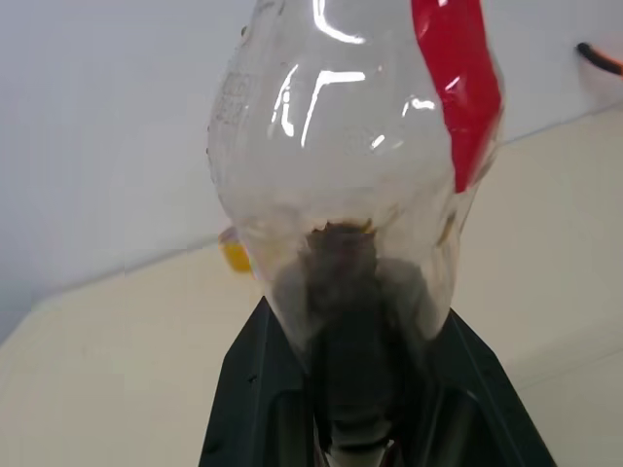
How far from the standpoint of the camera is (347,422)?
2.60 inches

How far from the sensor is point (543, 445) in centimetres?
5.7

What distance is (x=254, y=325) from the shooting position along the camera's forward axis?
0.075 metres

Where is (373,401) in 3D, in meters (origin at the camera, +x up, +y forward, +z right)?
(-0.029, 0.065, 0.010)

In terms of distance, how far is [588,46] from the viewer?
0.598 metres

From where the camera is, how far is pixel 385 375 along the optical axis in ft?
0.215

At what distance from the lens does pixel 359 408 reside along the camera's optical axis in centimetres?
6.6

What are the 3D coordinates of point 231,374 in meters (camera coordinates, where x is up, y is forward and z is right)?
(-0.024, 0.065, -0.014)

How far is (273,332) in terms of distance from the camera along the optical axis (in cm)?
7.3

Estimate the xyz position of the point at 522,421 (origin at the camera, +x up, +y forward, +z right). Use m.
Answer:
(-0.030, 0.060, 0.033)

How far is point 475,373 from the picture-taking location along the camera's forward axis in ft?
0.218

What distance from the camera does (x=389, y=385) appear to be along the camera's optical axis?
0.066 metres
